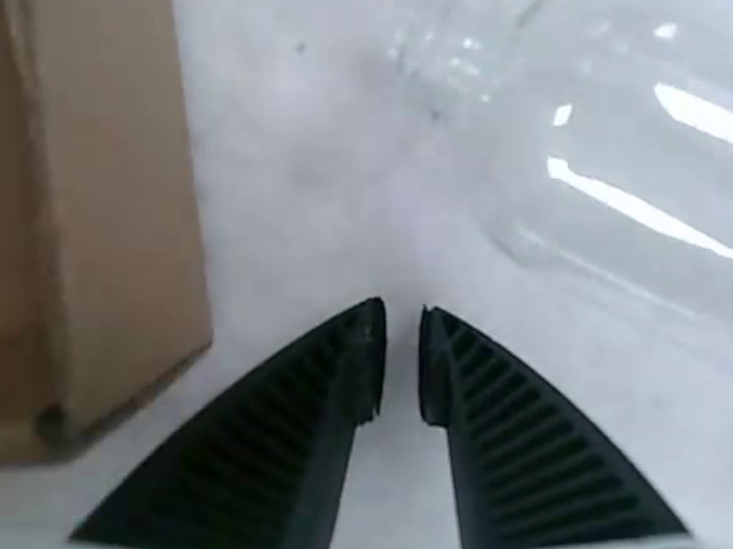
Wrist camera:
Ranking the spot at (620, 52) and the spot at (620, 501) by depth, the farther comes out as the spot at (620, 52).
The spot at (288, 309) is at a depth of 16.9 centimetres.
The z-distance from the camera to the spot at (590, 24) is 15.9 centimetres.
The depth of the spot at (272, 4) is 16.2 centimetres.
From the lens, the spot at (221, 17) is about 16.3 centimetres away.
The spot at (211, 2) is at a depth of 16.3 centimetres.
